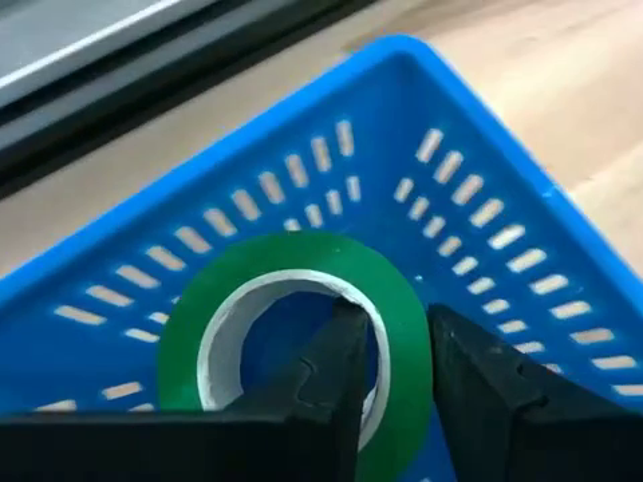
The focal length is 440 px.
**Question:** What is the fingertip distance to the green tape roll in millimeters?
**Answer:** 34 millimeters

